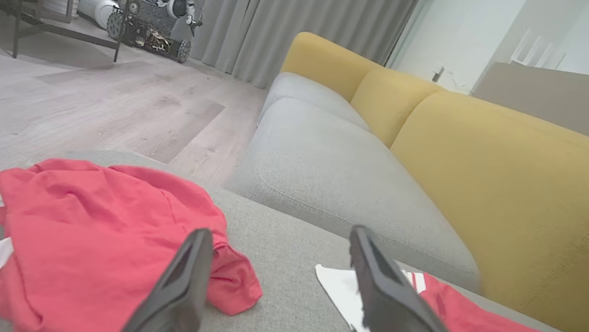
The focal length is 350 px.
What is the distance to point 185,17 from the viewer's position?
316.3 cm

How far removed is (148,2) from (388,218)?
3091 millimetres

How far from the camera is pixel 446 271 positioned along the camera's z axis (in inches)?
28.01

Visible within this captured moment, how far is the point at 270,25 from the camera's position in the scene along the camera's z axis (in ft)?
11.827

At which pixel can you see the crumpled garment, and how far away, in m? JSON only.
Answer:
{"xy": [98, 257], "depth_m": 0.221}

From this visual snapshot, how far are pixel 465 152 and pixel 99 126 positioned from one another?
4.301ft

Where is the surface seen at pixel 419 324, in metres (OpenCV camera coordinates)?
(0.025, 0.032, 0.069)

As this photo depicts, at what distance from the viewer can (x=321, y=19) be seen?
141.73 inches

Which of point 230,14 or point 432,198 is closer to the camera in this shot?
point 432,198

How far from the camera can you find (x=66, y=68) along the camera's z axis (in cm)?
179.2

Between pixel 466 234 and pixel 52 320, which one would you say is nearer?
pixel 52 320

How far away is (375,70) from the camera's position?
8.707 feet

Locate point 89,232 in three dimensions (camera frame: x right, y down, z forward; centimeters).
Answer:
(-14.6, 4.7, 24.0)

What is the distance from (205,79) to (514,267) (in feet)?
8.818

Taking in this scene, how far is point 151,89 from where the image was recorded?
2077 mm

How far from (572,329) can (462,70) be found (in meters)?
1.682

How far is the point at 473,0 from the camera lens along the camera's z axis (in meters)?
2.351

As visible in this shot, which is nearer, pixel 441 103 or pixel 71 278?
pixel 71 278
